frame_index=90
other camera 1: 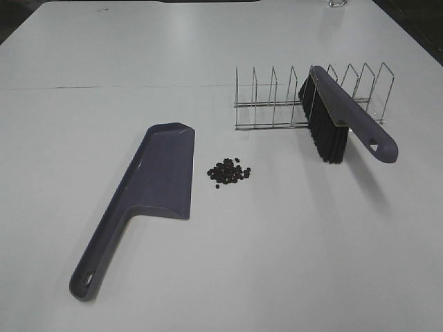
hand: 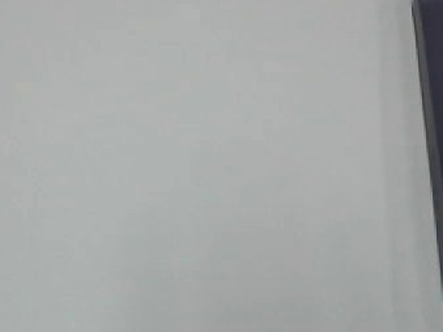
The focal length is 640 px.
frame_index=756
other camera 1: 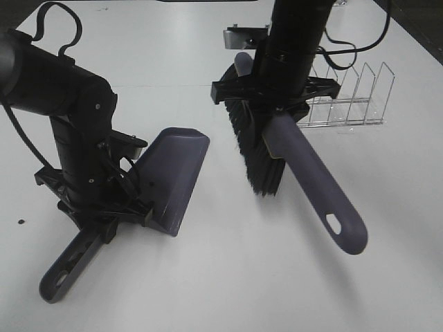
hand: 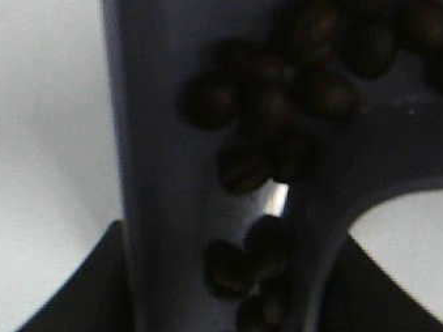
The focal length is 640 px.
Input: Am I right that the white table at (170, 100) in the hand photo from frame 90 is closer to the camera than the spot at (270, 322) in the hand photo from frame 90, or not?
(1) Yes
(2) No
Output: (2)
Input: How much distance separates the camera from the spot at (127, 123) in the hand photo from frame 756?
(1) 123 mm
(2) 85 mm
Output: (1)
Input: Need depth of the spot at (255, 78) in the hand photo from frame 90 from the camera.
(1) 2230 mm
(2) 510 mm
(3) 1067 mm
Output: (2)
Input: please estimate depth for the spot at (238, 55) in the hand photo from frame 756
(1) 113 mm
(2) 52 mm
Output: (1)
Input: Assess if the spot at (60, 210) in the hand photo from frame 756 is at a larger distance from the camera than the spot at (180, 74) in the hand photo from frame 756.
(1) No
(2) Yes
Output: (2)
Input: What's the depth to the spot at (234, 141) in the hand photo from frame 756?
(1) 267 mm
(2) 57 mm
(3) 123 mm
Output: (3)
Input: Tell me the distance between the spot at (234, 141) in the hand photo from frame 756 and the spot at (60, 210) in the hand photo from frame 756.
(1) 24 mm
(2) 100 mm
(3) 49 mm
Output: (3)
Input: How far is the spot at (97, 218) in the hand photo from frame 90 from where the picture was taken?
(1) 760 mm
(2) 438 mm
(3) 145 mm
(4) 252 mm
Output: (2)
